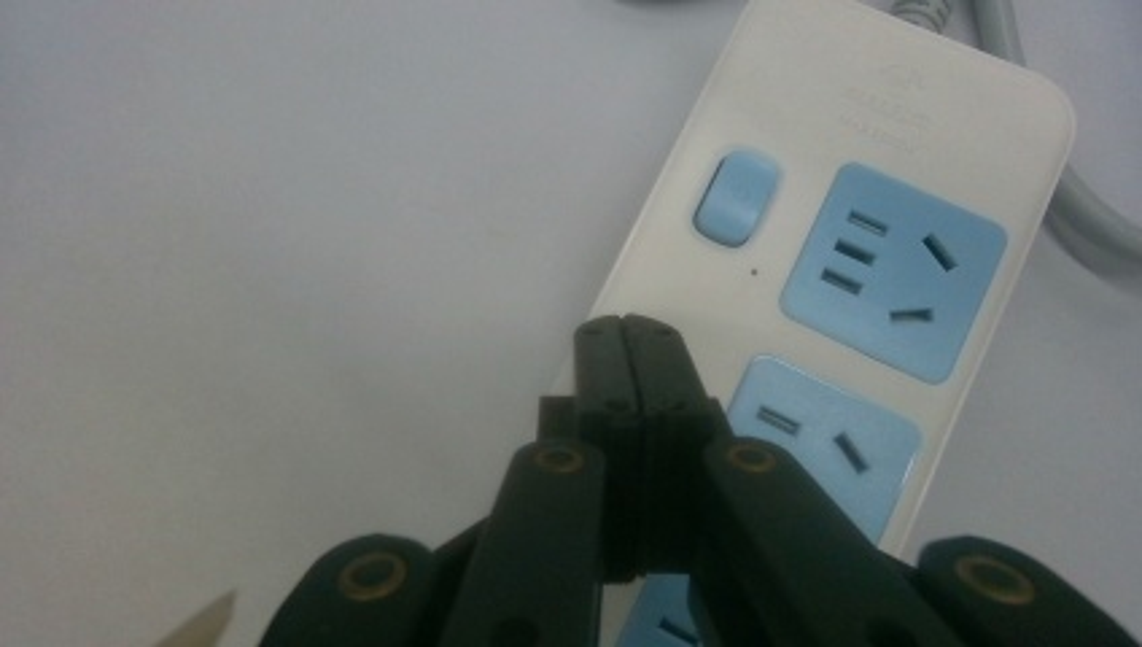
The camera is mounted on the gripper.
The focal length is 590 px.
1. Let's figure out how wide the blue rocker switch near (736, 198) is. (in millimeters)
The blue rocker switch near (736, 198): about 12 millimeters.
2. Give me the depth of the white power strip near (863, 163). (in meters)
I'd say 0.115 meters.
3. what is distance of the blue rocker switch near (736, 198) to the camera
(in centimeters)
It's 11.5 centimeters away.
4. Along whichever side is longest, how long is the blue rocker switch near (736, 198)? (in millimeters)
About 19 millimeters.
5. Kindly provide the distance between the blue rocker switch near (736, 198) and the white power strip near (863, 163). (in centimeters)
About 2.6 centimeters.
